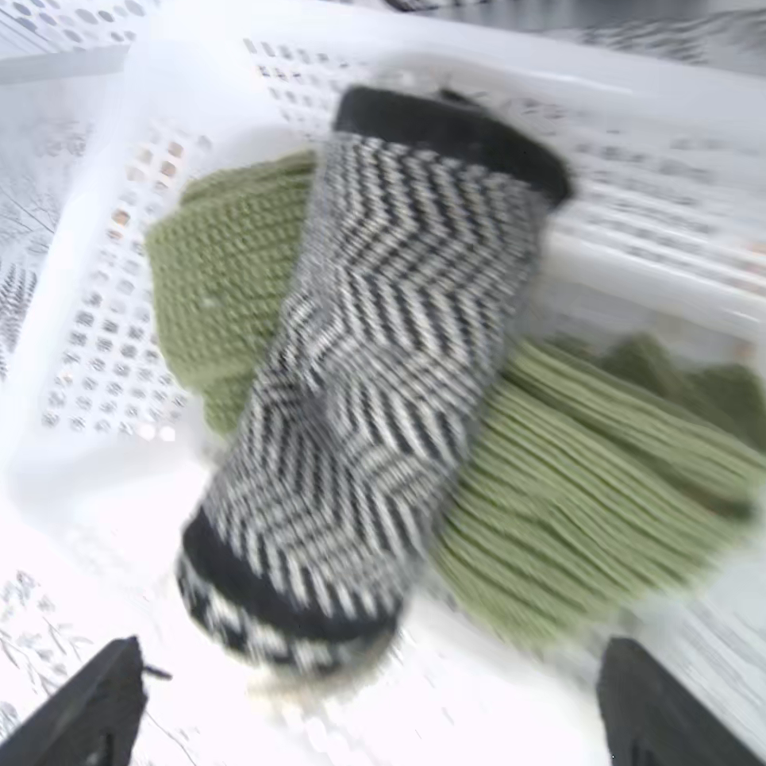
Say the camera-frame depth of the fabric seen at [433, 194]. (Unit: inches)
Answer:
7.3 inches.
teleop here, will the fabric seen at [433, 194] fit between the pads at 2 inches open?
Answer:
No.
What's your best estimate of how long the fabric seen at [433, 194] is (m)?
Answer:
I make the fabric seen at [433, 194] about 0.201 metres.
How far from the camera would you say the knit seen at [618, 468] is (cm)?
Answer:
19.5 centimetres.
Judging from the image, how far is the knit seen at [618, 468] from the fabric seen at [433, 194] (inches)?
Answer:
About 4.5 inches.
